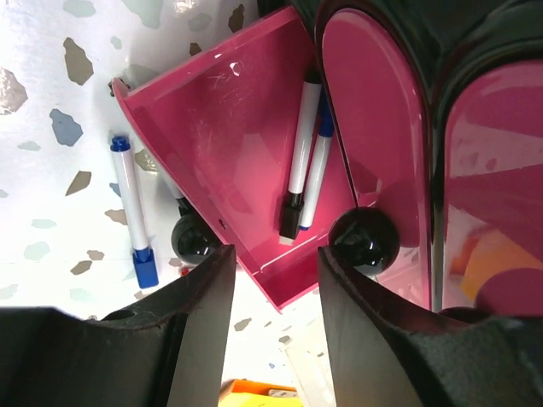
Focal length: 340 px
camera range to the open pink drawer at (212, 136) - 18 cm
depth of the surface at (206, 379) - 9 cm
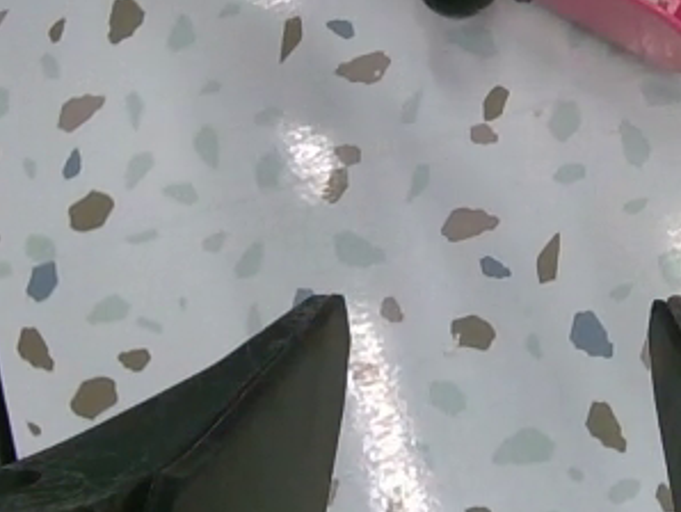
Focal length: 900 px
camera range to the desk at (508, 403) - 32 cm
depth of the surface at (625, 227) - 31 cm
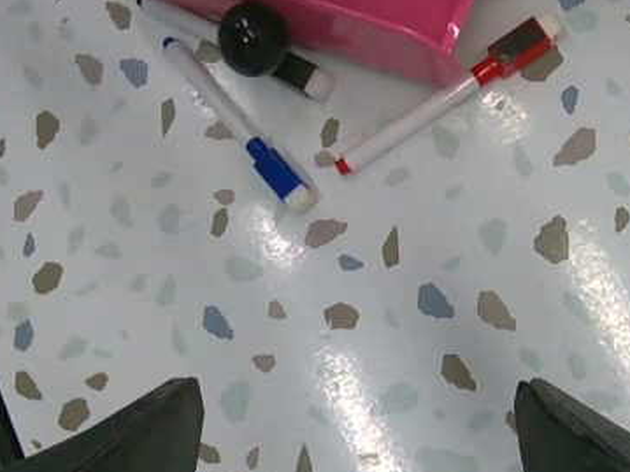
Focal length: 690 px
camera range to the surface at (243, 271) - 33 cm
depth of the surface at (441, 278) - 30 cm
